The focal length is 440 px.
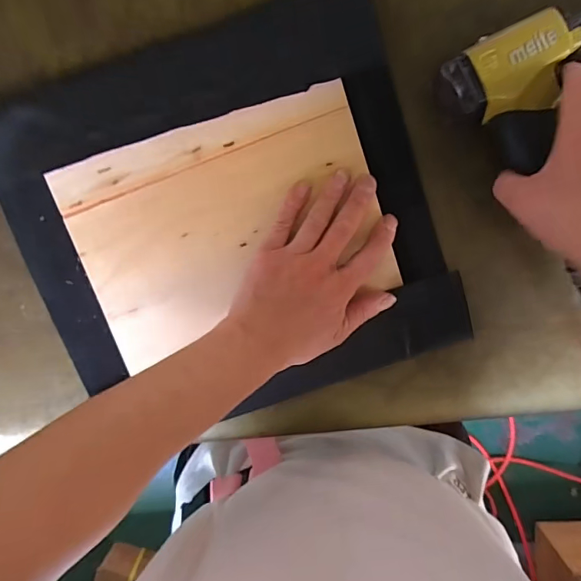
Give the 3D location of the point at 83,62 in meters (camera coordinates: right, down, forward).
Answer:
(-0.174, -0.192, 0.368)

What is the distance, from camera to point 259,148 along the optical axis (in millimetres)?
371

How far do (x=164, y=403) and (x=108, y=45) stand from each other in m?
0.299

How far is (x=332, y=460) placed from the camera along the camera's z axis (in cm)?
40.4

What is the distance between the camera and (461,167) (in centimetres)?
37.3

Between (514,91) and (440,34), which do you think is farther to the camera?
(440,34)

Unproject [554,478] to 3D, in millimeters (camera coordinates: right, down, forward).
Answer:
(809, 576, 1340)

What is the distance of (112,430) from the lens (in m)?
0.265

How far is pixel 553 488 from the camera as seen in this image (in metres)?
1.347

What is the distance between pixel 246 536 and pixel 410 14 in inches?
16.61

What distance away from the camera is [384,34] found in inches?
13.94

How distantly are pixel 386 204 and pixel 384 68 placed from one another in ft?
0.359

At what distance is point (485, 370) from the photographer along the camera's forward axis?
0.409 metres

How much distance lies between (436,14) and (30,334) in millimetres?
455

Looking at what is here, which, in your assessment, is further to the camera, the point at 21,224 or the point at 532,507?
the point at 532,507

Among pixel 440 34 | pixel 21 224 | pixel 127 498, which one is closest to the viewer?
pixel 127 498

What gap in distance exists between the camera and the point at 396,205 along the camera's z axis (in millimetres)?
380

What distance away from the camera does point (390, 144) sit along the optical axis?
0.370m

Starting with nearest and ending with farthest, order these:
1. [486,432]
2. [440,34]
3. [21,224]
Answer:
[440,34] < [21,224] < [486,432]

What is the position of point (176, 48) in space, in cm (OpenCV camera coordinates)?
(-9.4, -20.0, 36.2)

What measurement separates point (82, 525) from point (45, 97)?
0.333 metres

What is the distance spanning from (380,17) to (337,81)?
0.058m
